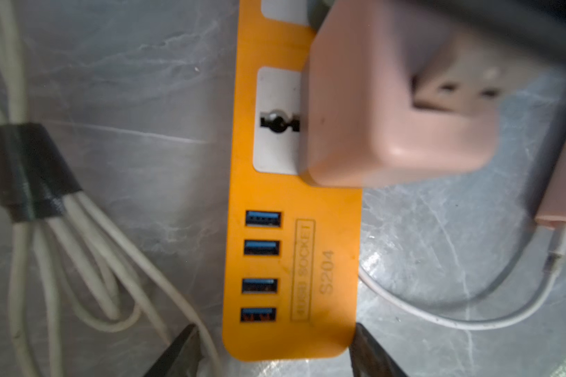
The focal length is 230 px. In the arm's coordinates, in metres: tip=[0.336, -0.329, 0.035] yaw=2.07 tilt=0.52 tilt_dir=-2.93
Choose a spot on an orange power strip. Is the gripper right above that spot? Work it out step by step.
Orange power strip: at (293, 274)
Spot straight below the gripper: (276, 336)
Offset right in the image ≈ 0.004 m
Offset up in the image ≈ 0.026 m
Image right, in the arm's axes = (cos(yaw), sin(yaw)) = (cos(2.07), sin(2.07)) = (-0.479, 0.878)
Image up, in the arm's axes = (-sin(yaw), cos(yaw)) = (-0.878, -0.479)
Move = offset right · image right + offset up · image up = 0.004 · (-0.479, 0.878) + 0.026 · (-0.878, -0.479) = (-0.025, -0.009) m
Target = tip + move = (0.336, -0.329) + (-0.025, -0.009) = (0.311, -0.338) m
Length of the move = √((-0.025)² + (-0.009)²) = 0.027 m
Lined up (within 0.02 m)? 0.027 ≥ 0.02, so no
